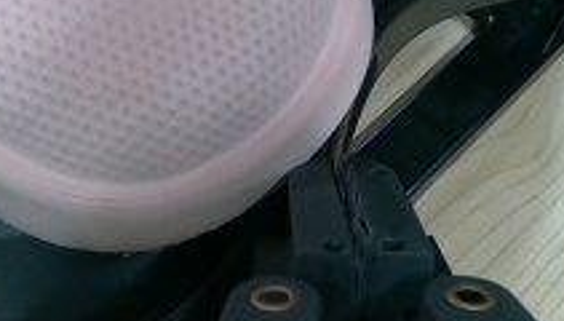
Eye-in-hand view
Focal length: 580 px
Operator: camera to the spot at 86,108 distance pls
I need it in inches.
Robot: 3.3 in
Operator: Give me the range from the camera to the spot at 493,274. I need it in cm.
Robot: 20.9 cm
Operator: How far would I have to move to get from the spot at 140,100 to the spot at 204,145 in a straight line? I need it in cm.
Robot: 1.2 cm
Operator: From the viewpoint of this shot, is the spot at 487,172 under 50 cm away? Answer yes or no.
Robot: Yes
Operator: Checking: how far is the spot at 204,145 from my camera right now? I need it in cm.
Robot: 8.9 cm
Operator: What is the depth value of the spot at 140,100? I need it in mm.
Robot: 86 mm
